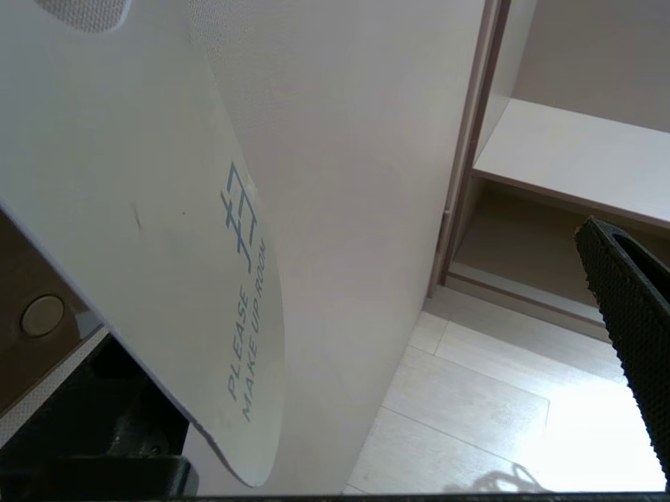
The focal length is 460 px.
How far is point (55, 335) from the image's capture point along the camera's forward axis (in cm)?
14.8

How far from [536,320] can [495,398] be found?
27.3 cm

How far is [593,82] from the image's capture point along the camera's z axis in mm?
1184

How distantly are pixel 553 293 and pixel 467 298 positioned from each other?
0.227 m

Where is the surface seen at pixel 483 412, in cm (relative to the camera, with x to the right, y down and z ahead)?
(33.4, 36.3, 99.2)

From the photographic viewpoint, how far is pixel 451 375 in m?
1.055

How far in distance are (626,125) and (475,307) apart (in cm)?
65.6

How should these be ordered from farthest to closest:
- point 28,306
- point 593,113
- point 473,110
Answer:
point 593,113
point 473,110
point 28,306

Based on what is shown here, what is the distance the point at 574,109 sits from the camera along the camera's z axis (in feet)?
4.078

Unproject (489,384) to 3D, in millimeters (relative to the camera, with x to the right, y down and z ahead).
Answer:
(364, 314, 1038)

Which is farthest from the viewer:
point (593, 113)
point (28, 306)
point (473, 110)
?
point (593, 113)

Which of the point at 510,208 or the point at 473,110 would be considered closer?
the point at 473,110

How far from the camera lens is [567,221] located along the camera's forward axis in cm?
136.7

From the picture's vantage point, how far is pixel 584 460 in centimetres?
91.7

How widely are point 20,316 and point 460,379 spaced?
1.029 meters

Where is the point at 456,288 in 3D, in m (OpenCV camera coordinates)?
(0.335, 0.103, 1.228)

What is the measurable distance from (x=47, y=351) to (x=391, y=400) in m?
0.943

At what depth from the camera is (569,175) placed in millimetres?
1022

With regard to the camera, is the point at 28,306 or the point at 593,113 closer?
the point at 28,306

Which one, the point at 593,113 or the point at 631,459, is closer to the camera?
the point at 631,459

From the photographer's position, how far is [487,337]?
112.6 centimetres

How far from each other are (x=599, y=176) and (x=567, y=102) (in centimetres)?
33.3

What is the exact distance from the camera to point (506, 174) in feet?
3.316
